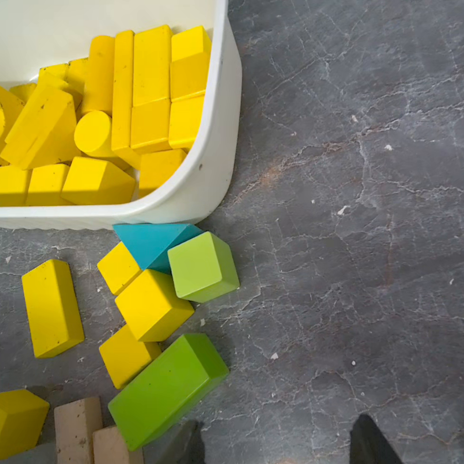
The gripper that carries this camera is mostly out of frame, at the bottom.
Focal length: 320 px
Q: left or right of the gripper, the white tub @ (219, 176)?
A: left
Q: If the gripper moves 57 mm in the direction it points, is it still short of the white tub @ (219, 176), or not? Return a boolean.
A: true
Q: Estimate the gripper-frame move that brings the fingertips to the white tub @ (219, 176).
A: 35 mm to the left, 45 mm up and 137 mm forward
